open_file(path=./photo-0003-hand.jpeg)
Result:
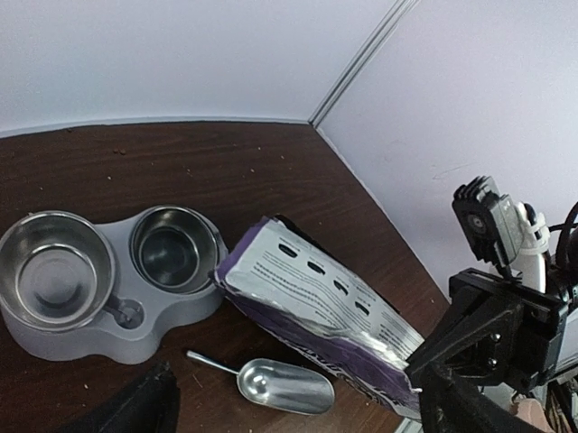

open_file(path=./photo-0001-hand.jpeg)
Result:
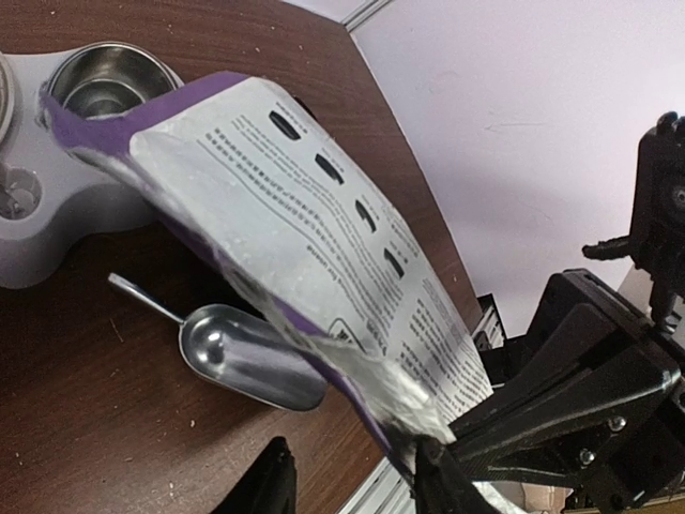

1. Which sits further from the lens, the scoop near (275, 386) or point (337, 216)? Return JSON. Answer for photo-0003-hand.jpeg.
{"value": "point (337, 216)"}
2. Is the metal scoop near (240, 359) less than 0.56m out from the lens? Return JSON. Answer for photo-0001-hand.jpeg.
{"value": true}
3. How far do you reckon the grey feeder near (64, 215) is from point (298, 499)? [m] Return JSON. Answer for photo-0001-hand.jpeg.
{"value_m": 0.290}
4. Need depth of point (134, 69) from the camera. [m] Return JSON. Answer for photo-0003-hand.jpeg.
{"value_m": 0.435}
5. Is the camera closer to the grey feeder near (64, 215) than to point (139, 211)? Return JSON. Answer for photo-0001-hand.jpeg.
{"value": true}
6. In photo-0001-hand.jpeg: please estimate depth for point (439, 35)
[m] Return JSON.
{"value_m": 0.639}
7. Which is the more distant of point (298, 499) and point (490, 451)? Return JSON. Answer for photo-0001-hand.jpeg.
{"value": "point (298, 499)"}
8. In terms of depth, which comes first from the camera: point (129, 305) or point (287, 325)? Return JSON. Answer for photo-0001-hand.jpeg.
{"value": "point (287, 325)"}
